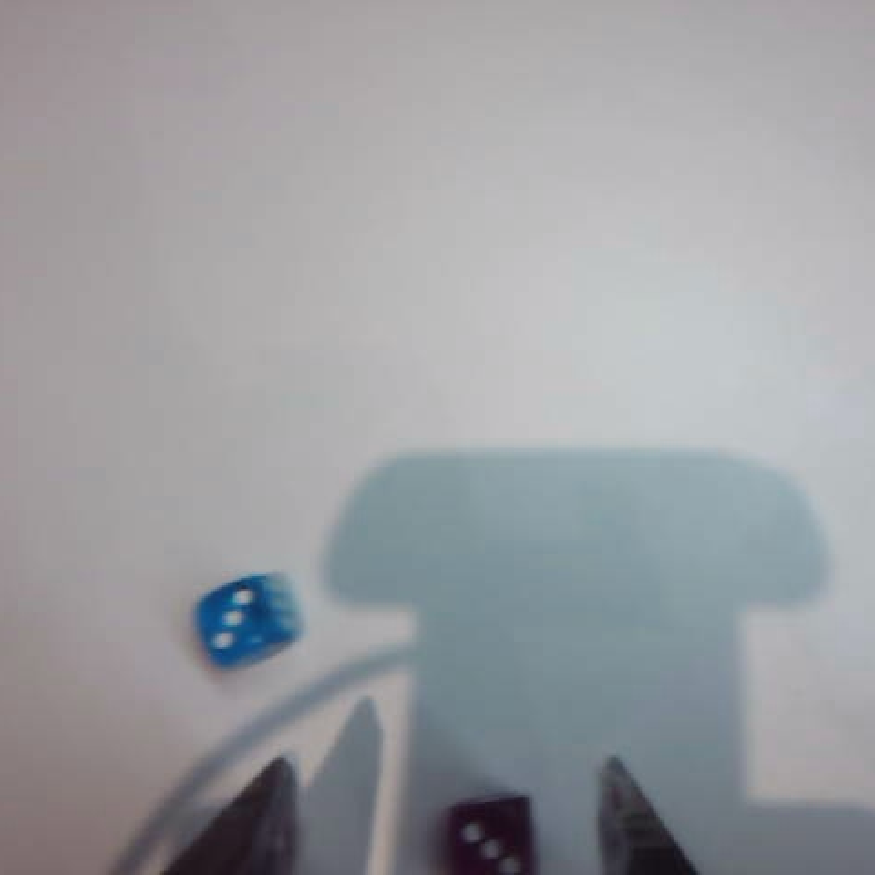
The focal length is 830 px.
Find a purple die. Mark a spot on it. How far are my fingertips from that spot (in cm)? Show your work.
Where the fingertips would meet: at (447, 757), depth ≈ 9.6 cm
Purple die: at (491, 839), depth ≈ 11.9 cm
Ahead = object depth − fingertip depth = 11.9 − 9.6 = 2.3 cm
Right of the fingertips ≈ 0.4 cm
Down from the fingertips ≈ 2.1 cm
Straight-line distance = √(ahead² + right² + down²) = √(2.3² + 0.4² + 2.1²) = 3.1 cm
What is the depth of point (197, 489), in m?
0.150
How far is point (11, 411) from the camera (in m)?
0.157
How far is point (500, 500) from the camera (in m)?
0.147
